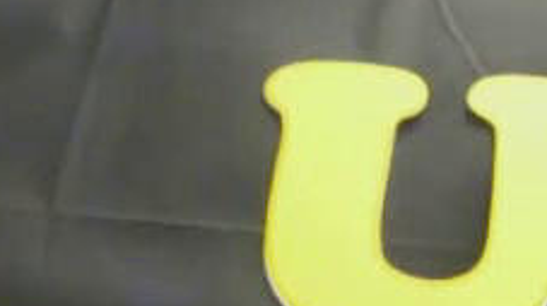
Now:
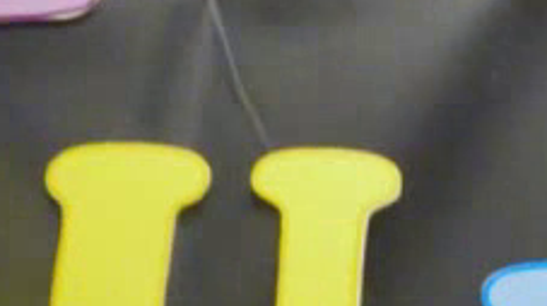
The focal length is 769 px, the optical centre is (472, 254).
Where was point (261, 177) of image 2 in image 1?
[477, 98]
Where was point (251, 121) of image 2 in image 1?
[463, 50]
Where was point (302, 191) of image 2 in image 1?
[515, 112]
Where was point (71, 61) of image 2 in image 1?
out of view
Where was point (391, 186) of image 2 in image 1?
out of view
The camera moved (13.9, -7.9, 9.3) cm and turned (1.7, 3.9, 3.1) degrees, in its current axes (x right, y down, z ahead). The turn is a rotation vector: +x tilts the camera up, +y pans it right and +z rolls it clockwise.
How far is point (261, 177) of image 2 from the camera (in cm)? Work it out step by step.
In image 1: (477, 98)
Lens distortion: too large to triangulate
Estimated depth ~ 72.6 cm
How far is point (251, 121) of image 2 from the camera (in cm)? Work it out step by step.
In image 1: (463, 50)
Lens distortion: too large to triangulate
Estimated depth ~ 74.9 cm
